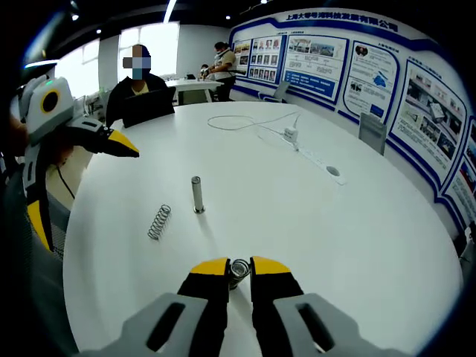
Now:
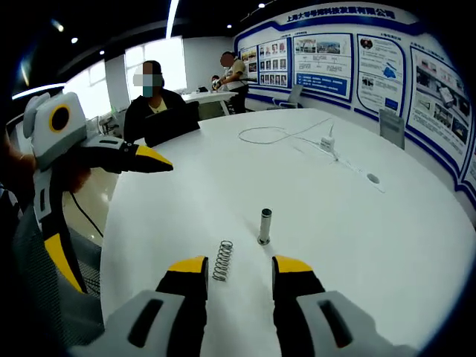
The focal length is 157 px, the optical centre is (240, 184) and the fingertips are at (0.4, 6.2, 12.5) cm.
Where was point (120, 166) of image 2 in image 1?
[96, 148]
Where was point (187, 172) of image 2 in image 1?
[155, 152]
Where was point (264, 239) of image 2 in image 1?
[199, 208]
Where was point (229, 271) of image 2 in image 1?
[163, 231]
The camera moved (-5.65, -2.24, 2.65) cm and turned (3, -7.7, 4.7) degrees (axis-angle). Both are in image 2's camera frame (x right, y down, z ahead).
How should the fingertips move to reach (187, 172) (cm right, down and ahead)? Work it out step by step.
Match in image 1: (155, 152)
Lens distortion: too large to triangulate
Depth by eye ≈ 34.5 cm
Right of the camera ≈ -12.1 cm
Down from the camera ≈ -2.7 cm
From the fingertips = (right, down, depth) − fingertips = (-12.1, -2.7, 34.5) − (0.4, 6.2, 12.5) = (-12.5, -8.9, 22.0) cm
If I closed now, would that point be between the fingertips? no
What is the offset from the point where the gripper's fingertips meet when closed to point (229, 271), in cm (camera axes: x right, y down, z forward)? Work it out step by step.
Match in image 1: (163, 231)
Lens distortion: too large to triangulate
Depth by eye ≈ 16.8 cm
Right of the camera ≈ -1.4 cm
Down from the camera ≈ 10.5 cm
From the fingertips = (right, down, depth) − fingertips = (-1.4, 10.5, 16.8) − (0.4, 6.2, 12.5) = (-1.8, 4.3, 4.3) cm
If I closed now, would that point be between the fingertips? no
